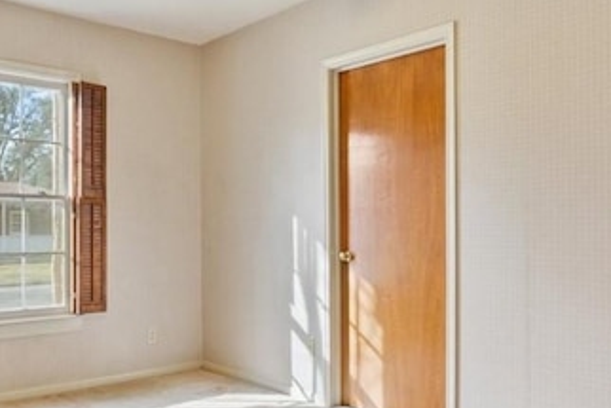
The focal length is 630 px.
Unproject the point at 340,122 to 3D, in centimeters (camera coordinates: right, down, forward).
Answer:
(21, -50, 403)

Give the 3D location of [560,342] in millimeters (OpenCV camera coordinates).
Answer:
(1131, 624, 2866)

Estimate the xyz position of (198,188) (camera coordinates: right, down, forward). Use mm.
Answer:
(-869, -116, 5033)

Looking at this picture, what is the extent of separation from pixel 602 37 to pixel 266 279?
2.56 meters

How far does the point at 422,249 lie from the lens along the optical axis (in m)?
3.50

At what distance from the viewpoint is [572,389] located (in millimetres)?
2815

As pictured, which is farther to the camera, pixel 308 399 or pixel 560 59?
pixel 308 399

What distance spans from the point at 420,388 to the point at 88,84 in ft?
9.75

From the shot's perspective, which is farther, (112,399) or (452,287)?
(112,399)

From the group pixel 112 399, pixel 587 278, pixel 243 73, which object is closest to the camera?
pixel 587 278

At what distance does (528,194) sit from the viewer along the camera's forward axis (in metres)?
3.01

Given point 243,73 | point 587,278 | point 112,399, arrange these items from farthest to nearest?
point 243,73
point 112,399
point 587,278

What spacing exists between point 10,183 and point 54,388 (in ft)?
4.62

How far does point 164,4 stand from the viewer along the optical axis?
163 inches

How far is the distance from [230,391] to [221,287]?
0.89 m

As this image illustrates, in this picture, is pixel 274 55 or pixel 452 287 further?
pixel 274 55

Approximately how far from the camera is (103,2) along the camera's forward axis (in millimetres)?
4080

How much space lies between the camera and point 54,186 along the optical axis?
4247mm

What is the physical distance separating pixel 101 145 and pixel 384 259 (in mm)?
2152

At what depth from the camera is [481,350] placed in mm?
3156

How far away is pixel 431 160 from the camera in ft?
11.4

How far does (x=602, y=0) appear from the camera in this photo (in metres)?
2.82

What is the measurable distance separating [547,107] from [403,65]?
948 millimetres
